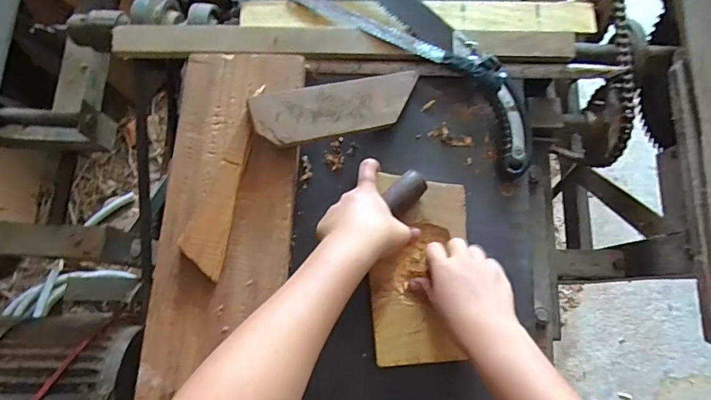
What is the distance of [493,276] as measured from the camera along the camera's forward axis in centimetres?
46.1

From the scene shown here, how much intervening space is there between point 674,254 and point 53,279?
56.81 inches

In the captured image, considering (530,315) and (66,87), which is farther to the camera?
(66,87)

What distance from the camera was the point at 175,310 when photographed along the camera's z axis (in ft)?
1.571

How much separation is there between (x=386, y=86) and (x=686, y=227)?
1.320ft

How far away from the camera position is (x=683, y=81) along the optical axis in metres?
0.558

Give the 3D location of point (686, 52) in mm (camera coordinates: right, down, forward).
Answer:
(413, -183, 558)

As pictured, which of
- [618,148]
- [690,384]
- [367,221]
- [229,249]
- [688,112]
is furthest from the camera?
[690,384]

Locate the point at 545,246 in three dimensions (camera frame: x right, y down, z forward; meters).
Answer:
(0.258, 0.064, 0.610)

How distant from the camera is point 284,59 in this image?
55.2 cm

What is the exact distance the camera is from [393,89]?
55.3 cm

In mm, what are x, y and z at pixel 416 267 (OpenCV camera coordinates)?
(72, 79, 526)

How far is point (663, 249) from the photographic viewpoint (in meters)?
0.591

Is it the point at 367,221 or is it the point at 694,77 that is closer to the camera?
the point at 367,221

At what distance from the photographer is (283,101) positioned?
0.507 m

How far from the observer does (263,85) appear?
0.534 m

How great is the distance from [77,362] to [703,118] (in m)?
0.933

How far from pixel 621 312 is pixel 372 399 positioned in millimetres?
1159

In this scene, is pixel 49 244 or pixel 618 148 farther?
pixel 49 244

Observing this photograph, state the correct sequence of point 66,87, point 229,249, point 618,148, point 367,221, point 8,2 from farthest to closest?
point 66,87 > point 8,2 > point 618,148 > point 229,249 > point 367,221

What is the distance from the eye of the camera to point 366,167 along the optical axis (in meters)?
0.517

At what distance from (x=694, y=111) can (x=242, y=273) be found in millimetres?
569

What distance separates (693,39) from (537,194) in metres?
0.262
